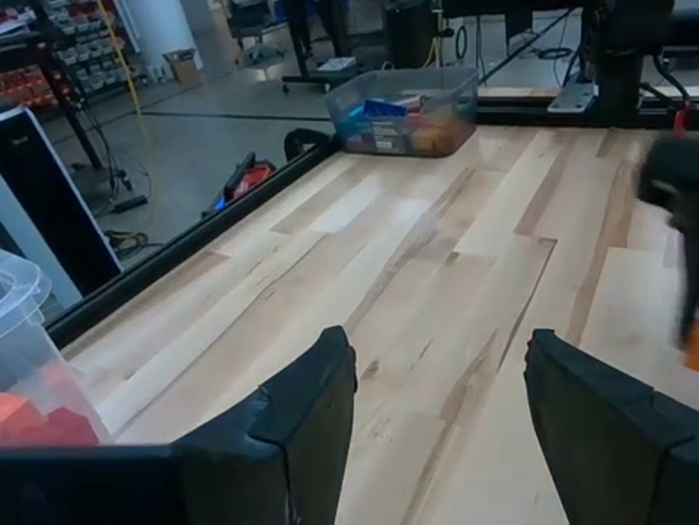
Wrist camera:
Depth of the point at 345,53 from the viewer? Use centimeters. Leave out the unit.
471.2
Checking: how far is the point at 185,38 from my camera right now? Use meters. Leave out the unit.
5.351
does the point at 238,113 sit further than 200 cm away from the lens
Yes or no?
Yes.
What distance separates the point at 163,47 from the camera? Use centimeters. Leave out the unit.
530.3
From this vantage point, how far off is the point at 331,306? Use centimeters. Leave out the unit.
40.7
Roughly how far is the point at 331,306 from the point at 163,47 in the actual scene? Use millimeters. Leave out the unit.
5776
